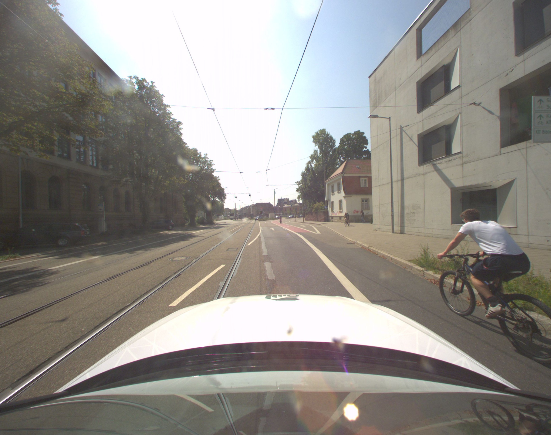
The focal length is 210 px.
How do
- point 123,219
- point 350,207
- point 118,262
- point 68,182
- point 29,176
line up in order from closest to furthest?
point 118,262
point 29,176
point 68,182
point 123,219
point 350,207

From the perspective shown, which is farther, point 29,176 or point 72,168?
point 72,168

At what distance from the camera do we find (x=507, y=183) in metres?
8.51

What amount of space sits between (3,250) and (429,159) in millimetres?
24976

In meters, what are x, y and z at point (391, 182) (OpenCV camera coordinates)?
(8.29, -2.46, 15.22)

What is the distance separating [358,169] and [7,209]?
38713 millimetres

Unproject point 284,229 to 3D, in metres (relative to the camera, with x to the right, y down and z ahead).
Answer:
(0.51, 1.40, 22.05)

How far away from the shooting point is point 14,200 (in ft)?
49.8

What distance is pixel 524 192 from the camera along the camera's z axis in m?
7.85

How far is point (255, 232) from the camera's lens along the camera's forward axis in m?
18.3

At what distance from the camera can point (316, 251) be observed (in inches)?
344

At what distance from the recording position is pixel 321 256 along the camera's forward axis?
7795 millimetres

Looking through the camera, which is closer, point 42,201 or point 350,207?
point 42,201

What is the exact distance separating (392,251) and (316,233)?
10.1 meters

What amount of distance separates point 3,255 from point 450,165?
858 inches

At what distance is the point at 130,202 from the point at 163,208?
33.4ft

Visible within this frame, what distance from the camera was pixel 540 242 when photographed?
24.4 feet

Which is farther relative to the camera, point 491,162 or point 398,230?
point 398,230

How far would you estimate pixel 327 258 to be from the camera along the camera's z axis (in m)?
7.38

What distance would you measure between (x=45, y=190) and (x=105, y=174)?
15.3 ft

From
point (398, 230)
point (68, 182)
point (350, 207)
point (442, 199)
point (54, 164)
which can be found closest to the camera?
point (442, 199)

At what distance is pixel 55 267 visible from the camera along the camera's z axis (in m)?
6.73

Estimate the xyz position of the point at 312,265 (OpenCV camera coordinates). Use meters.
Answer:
(1.02, 1.53, 6.42)
